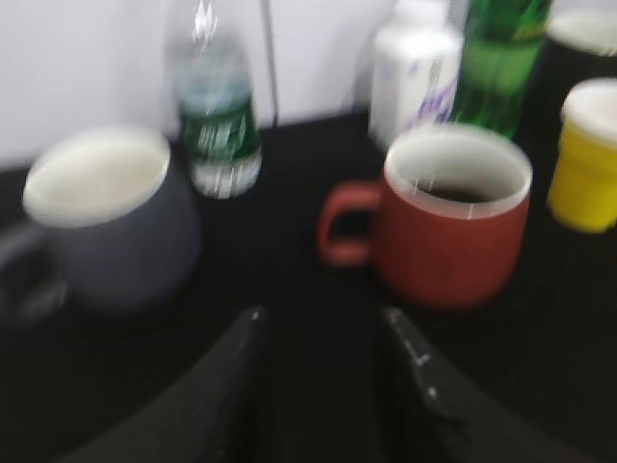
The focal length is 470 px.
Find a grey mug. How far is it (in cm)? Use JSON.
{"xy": [106, 222], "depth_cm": 24.1}
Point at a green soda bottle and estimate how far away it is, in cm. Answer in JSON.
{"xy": [500, 57], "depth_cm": 36.5}
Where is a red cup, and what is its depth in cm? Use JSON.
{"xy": [448, 226], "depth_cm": 24.2}
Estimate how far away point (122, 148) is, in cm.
29.8
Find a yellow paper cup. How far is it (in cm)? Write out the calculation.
Position in the image: (586, 154)
Opposite edges: (582, 82), (582, 231)
Apparent span = 231 - 82 = 149 px
True span ~ 10.3 cm
Distance = focal length * true span / apparent span = 470 * 10.3 / 149 = 32.5 cm
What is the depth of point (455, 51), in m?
0.367
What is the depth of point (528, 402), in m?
0.245
